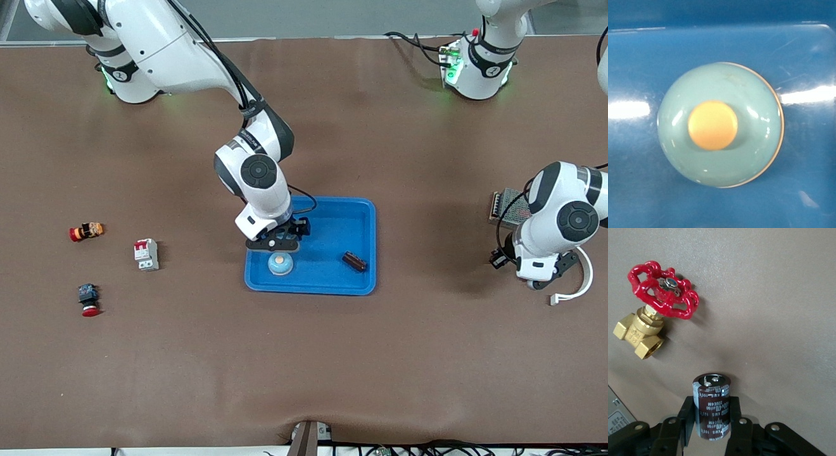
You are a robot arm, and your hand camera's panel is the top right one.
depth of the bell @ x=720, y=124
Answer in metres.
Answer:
Around 0.104 m.
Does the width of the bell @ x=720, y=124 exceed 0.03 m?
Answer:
yep
